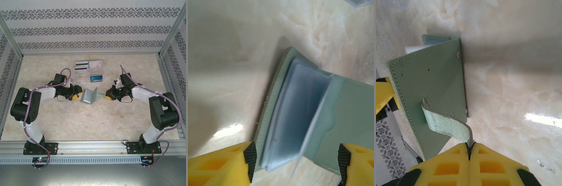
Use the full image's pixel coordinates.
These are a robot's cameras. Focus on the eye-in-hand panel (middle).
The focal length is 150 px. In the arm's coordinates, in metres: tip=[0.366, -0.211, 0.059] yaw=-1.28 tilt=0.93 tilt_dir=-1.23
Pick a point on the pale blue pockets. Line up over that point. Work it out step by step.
Pale blue pockets: pixel (291, 116)
Going straight down, the gripper lands at: (252, 124)
Offset right in the picture ~ 0.034 m
Offset up in the picture ~ -0.006 m, after correcting for the viewing angle (in raw pixels, the point is above the landing spot)
Picture right, in the arm's axes = (cos(yaw), sin(yaw)) = (cos(-1.28), sin(-1.28)) = (0.287, -0.958)
Picture up, in the arm's axes = (-sin(yaw), cos(yaw)) = (0.958, 0.287)
Move = offset right * picture right + offset up * picture up = 0.034 * (0.287, -0.958) + (-0.006) * (0.958, 0.287) = (0.004, -0.034) m
Target = tip + move = (0.366, -0.211) + (0.004, -0.034) = (0.370, -0.245) m
Length of the move = sqrt(0.004**2 + (-0.034)**2) = 0.034 m
Lined up before the move (within 0.02 m)? 0.034 >= 0.02, so no
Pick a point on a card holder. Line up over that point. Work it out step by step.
Card holder: pixel (357, 116)
Going straight down, the gripper lands at: (252, 124)
Offset right in the picture ~ 0.073 m
Offset up in the picture ~ -0.007 m, after correcting for the viewing angle (in raw pixels, the point is above the landing spot)
Picture right, in the arm's axes = (cos(yaw), sin(yaw)) = (cos(-1.28), sin(-1.28)) = (0.287, -0.958)
Picture up, in the arm's axes = (-sin(yaw), cos(yaw)) = (0.958, 0.287)
Move = offset right * picture right + offset up * picture up = 0.073 * (0.287, -0.958) + (-0.007) * (0.958, 0.287) = (0.014, -0.072) m
Target = tip + move = (0.366, -0.211) + (0.014, -0.072) = (0.380, -0.283) m
Length of the move = sqrt(0.014**2 + (-0.072)**2) = 0.073 m
Lined up before the move (within 0.02 m)? 0.073 >= 0.02, so no
